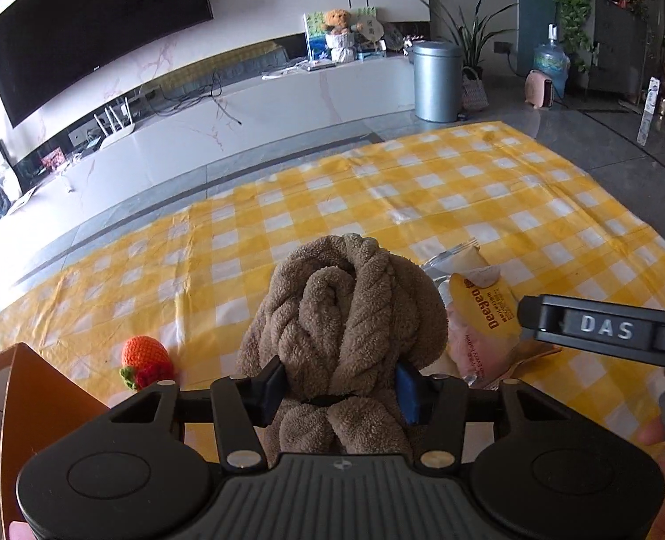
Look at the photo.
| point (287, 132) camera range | 145.8 centimetres |
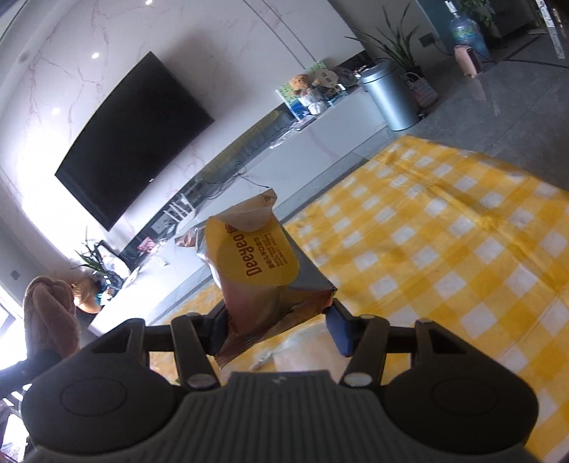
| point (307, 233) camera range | 47.9 centimetres |
